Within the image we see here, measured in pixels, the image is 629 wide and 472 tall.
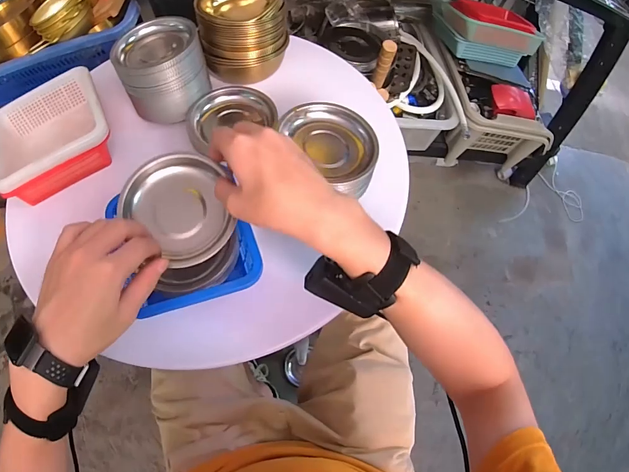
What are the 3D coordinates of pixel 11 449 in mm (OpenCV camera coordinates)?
(-249, 188, 215)

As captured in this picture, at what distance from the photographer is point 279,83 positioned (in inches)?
23.02

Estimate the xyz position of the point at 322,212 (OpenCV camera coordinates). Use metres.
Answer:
(0.006, -0.018, 0.288)

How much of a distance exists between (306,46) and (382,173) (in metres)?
0.292

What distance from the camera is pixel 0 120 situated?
1.346 feet

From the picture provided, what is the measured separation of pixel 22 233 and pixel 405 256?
0.494 metres

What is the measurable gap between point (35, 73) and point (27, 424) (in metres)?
0.869

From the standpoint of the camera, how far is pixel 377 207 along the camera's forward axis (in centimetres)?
47.1

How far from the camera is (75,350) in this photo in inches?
9.30

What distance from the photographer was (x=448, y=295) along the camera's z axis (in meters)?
0.302

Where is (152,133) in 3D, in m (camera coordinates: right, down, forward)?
(-0.235, -0.158, 0.524)

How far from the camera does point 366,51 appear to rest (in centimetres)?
83.1

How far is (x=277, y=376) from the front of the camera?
1.003 metres

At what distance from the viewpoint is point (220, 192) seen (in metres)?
0.331

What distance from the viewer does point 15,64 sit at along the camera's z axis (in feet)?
1.932
